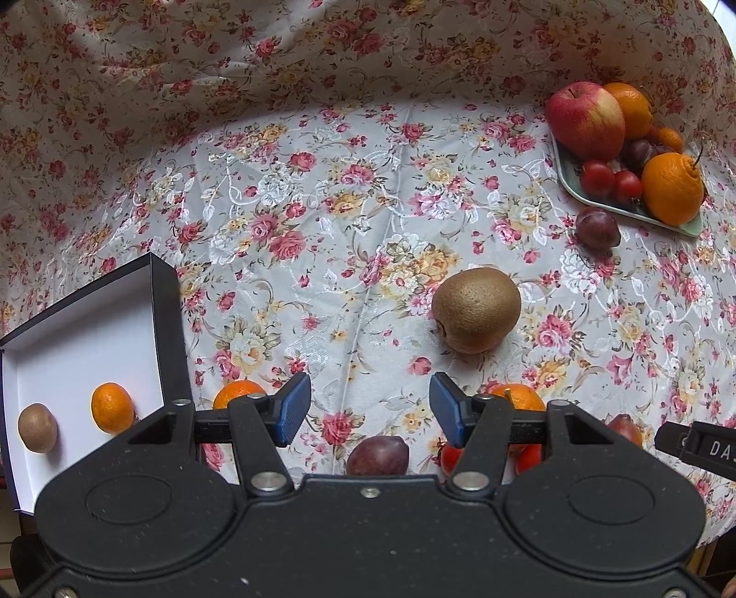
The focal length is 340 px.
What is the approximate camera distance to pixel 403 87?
31.4 cm

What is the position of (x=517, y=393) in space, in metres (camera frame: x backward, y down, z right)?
(-0.186, 0.056, 0.087)

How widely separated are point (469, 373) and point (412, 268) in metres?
0.086

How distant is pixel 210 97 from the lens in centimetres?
30.9

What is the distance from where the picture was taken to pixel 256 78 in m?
0.294

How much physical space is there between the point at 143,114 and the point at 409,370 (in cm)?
42.1

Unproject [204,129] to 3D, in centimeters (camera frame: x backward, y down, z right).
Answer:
(-33.5, -20.0, -19.6)

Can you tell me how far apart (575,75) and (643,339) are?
0.276 metres

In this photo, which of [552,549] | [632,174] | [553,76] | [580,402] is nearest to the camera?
[552,549]

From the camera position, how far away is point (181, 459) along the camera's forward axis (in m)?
0.063

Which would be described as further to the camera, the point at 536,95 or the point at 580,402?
the point at 536,95

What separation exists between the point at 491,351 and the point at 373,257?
10.8 centimetres

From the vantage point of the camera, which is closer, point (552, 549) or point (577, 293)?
point (552, 549)

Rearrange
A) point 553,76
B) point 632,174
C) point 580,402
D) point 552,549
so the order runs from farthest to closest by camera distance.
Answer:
1. point 553,76
2. point 632,174
3. point 580,402
4. point 552,549

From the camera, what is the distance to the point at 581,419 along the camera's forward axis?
0.082 meters

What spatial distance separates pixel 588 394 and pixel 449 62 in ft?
1.070

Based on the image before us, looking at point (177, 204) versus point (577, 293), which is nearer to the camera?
point (577, 293)

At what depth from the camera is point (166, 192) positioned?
306mm

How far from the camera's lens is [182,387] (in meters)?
0.222

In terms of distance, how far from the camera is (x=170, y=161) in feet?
1.070

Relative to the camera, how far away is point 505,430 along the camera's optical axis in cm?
8.3

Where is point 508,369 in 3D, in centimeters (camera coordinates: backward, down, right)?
(-22.0, 4.8, 9.4)

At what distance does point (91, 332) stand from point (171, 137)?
248 mm
